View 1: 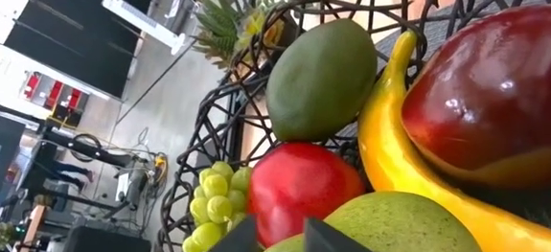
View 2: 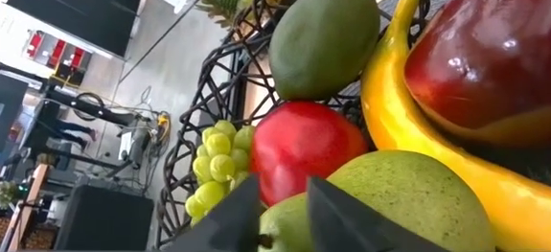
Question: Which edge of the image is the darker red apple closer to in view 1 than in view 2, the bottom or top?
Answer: bottom

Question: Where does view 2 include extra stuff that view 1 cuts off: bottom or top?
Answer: bottom

